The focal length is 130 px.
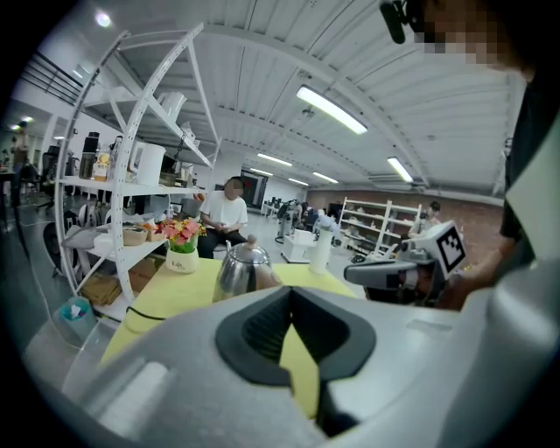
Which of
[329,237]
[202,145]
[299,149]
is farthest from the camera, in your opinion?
[202,145]

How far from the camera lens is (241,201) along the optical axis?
1.655 meters

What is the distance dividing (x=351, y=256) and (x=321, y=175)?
3147 millimetres

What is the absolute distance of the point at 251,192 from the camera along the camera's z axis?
514.7cm

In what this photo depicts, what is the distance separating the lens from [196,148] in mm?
1082

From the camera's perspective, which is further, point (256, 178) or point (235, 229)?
point (256, 178)

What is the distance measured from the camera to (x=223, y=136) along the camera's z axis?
12.373 ft

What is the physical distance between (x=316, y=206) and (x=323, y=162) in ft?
6.162

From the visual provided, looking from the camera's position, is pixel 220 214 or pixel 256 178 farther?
pixel 256 178

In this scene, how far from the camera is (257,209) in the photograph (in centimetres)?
534.7

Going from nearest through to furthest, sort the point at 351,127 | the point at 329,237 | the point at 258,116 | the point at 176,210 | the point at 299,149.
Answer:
the point at 329,237 < the point at 176,210 < the point at 351,127 < the point at 258,116 < the point at 299,149

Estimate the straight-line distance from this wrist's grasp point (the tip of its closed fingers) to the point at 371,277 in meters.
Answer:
0.127

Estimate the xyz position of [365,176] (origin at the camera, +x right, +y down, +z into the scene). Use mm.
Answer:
(2705, -1562, 3994)

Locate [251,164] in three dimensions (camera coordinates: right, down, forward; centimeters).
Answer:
(-142.6, -240.6, 512.7)

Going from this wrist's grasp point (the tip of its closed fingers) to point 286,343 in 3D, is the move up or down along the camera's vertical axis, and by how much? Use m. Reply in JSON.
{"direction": "down", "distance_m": 0.245}

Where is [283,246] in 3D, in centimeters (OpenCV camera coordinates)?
(-4.2, 51.0, 273.0)

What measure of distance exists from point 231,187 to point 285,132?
2193 mm

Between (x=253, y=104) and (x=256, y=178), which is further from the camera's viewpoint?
(x=256, y=178)

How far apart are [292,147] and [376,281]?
4.406m

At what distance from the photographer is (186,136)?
2.659 feet

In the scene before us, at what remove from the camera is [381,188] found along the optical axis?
4168 millimetres

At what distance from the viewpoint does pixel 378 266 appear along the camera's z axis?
0.169 metres

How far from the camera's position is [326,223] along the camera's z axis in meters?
0.622

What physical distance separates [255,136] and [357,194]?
4.446 meters

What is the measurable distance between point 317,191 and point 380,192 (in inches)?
98.57

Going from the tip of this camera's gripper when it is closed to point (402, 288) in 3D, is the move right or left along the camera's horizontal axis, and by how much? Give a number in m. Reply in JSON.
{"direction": "right", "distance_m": 0.160}

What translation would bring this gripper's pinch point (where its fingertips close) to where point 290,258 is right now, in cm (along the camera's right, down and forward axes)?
(8.4, 62.6, 228.3)
